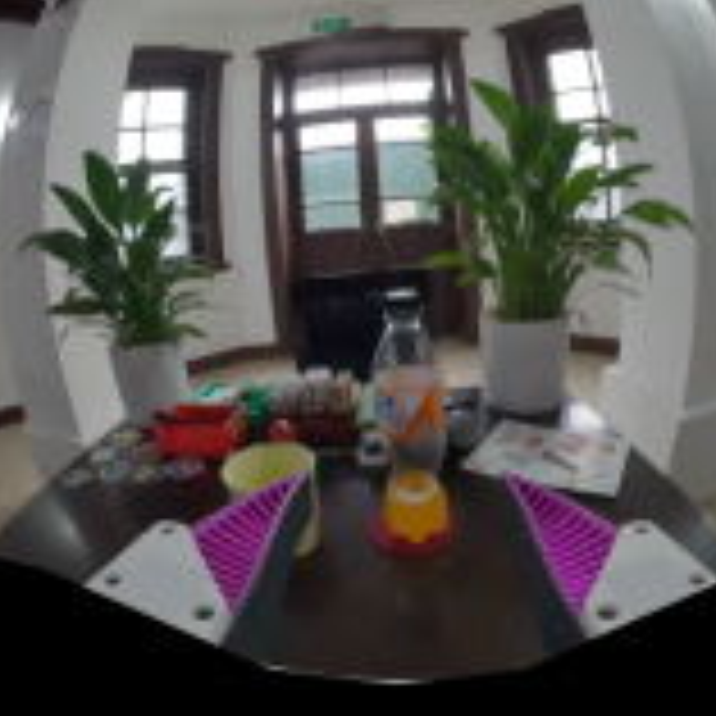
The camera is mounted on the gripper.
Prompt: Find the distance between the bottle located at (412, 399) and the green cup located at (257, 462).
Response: ~0.17 meters

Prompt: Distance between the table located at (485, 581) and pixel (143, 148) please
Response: ~3.43 meters

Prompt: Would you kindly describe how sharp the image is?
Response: Rather soft and blurry

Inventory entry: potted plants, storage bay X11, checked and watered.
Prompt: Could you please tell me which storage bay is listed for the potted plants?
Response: The potted plants are listed in storage bay X11.

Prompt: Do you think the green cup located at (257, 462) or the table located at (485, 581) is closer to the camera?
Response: the table

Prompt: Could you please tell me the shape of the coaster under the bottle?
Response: Round

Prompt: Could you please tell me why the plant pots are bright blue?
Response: The plant pots are actually white, not bright blue.

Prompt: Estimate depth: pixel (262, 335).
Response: ~3.43 meters

